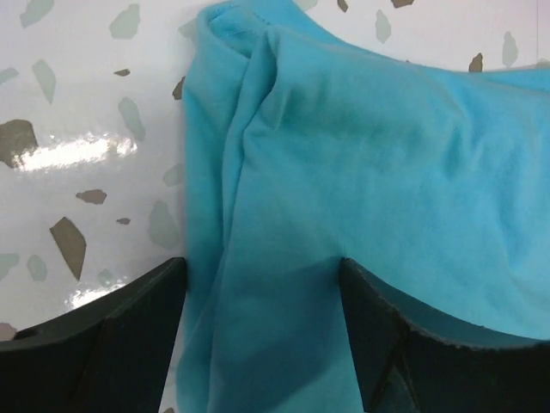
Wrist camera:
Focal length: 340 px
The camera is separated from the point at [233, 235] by 126 millimetres.
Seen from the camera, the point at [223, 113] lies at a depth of 127 millimetres.
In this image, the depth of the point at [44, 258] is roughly 137 millimetres.
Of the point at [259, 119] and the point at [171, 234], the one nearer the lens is the point at [259, 119].
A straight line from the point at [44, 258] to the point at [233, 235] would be 81 millimetres long.
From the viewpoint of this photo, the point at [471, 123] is 143 millimetres away.
